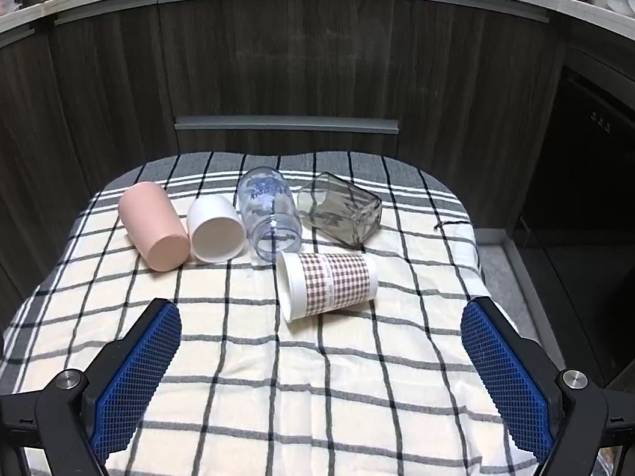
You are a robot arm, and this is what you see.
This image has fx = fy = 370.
To grab the white cup near (215, 230) from the side while staying clear of the plaid paper cup near (326, 284), approach from its left or right side, camera's view? left
If my eyes are on the plaid paper cup near (326, 284) and I'm where the camera is, should I glance left or right to spot the pink cup near (153, 228)? left
Bucketing x into two bins where bin 0 is the left half, which does the pink cup near (153, 228) fall in, column 0 or column 1? column 0
